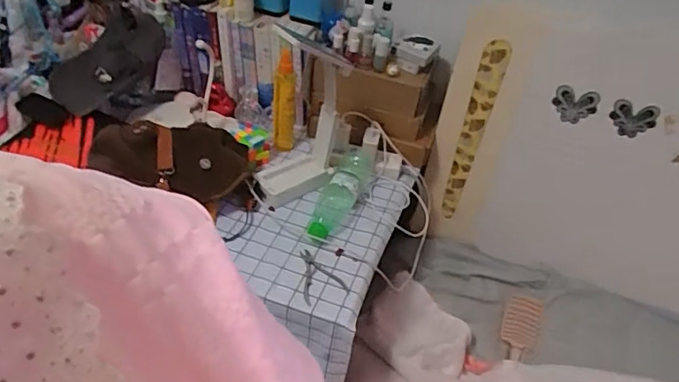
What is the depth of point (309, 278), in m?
0.893
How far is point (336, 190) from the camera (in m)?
0.975
